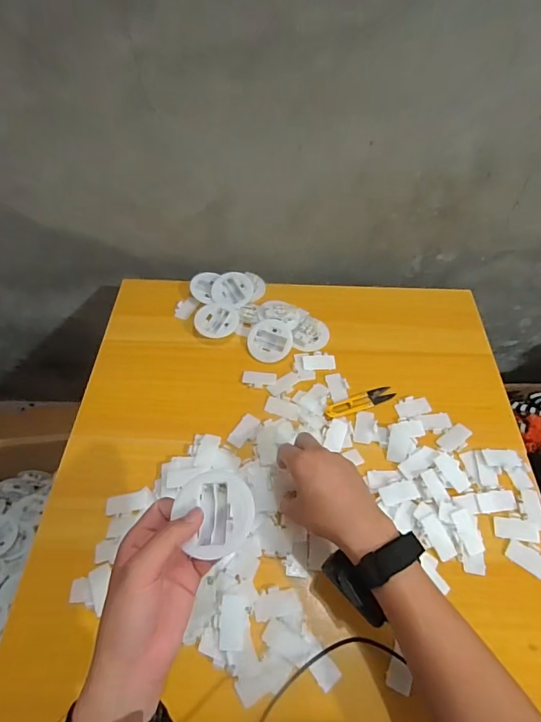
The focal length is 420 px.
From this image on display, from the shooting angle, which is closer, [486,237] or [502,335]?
[486,237]

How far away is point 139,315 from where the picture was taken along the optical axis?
2.205 feet

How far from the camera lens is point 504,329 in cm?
87.8

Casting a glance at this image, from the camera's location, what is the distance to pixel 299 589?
0.445 metres

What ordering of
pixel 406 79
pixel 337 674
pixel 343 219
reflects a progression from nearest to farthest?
pixel 337 674 < pixel 406 79 < pixel 343 219

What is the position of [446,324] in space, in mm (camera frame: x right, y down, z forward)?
(287, -60, 680)

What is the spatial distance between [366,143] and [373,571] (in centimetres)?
53.6

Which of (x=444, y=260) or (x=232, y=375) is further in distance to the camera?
(x=444, y=260)

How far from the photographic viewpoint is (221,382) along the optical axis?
60.2cm

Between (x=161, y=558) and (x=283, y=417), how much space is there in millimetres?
288

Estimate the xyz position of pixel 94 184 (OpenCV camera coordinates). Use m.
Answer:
(-0.267, -0.268, 0.636)

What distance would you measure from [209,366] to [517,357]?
2.375 feet

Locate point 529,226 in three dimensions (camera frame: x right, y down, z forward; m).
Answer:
(0.420, -0.219, 0.678)

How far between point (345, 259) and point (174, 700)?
0.645 metres

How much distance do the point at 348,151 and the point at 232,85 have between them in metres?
0.178

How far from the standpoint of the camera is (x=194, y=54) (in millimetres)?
496

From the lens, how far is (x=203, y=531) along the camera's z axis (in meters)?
0.335

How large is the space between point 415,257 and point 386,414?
319mm

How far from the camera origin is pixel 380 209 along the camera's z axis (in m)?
0.666

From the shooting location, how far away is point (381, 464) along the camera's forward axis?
20.81 inches

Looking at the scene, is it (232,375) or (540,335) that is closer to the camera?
(232,375)

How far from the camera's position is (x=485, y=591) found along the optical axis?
1.475 ft

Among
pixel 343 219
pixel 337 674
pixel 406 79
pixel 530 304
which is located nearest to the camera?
pixel 337 674
